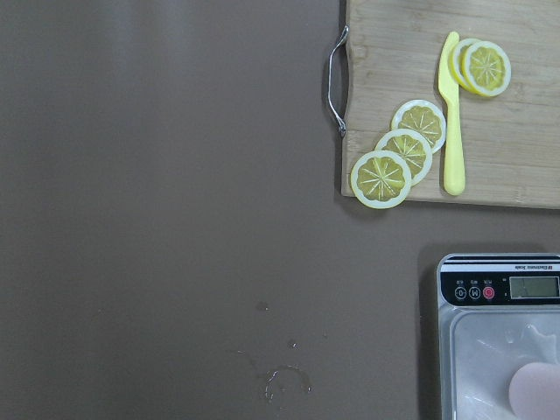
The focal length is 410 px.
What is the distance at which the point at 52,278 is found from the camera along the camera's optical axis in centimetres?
37.8

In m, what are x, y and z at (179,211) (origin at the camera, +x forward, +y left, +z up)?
(0.396, 0.098, 0.001)

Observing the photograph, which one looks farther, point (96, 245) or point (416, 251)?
point (416, 251)

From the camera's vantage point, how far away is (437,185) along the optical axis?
0.407 meters

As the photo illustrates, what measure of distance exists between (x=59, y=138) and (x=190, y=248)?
0.536 feet

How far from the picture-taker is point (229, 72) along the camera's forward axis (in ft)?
1.359

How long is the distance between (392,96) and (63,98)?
0.324m

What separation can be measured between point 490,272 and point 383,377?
147 millimetres

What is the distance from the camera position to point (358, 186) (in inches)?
15.53

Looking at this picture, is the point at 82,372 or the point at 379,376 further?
the point at 379,376

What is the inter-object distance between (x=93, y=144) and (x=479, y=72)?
392 mm

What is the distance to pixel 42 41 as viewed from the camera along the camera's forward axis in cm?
39.8

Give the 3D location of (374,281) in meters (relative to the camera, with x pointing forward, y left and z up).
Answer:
(0.409, -0.094, -0.069)

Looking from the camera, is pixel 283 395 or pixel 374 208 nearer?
pixel 283 395

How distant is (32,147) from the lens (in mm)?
387

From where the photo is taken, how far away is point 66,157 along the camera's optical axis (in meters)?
0.390

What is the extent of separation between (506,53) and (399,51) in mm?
118

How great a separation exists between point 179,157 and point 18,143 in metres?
0.151

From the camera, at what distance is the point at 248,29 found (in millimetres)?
421

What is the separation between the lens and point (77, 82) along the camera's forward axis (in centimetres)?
39.8

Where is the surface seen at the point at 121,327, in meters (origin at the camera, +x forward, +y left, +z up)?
(0.380, 0.149, -0.108)
